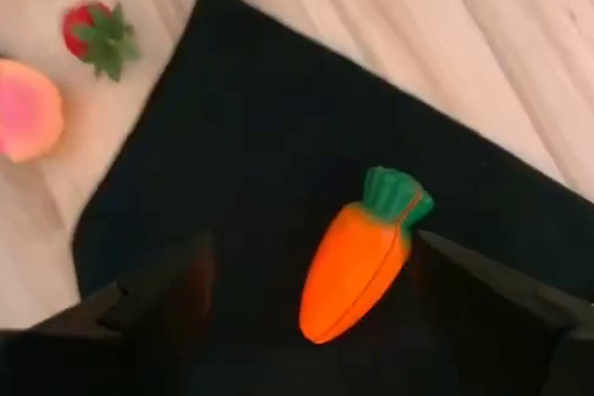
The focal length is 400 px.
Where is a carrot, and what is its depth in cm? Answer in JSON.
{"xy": [362, 259], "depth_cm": 18.3}
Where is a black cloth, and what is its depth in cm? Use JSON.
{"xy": [259, 139], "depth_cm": 21.7}
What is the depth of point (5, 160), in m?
0.242
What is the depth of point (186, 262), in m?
0.085
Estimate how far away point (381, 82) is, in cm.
20.8
